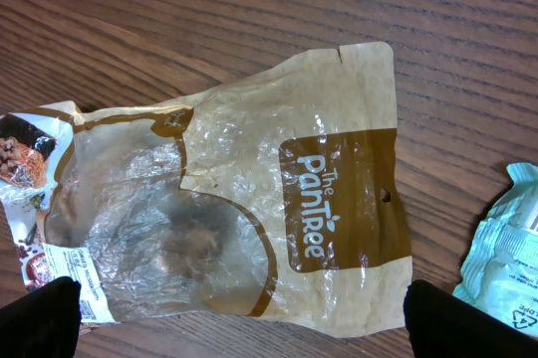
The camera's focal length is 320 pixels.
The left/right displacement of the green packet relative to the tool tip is 4.9 inches to the right.
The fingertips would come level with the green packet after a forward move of 1.7 inches.
